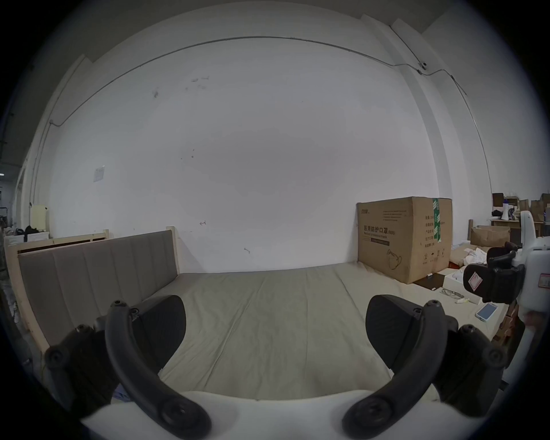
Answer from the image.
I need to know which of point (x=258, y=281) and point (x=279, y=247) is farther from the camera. point (x=279, y=247)
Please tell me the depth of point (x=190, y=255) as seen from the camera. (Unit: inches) 46.1
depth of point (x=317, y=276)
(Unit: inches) 40.1
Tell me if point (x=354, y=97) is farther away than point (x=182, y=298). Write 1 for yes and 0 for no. 1
